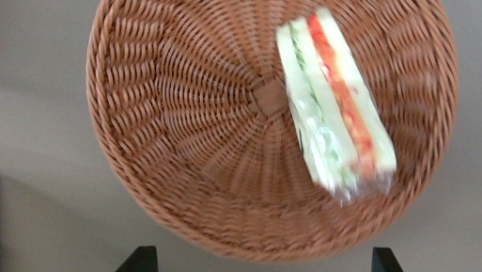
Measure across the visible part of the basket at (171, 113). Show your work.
Physical size ≈ 28.9 cm
Opposite edges: (87, 83), (457, 83)
Apparent size = 457 - 87 = 370 px
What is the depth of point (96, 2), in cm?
32.9
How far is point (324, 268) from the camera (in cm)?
39.0
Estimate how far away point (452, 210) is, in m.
0.358
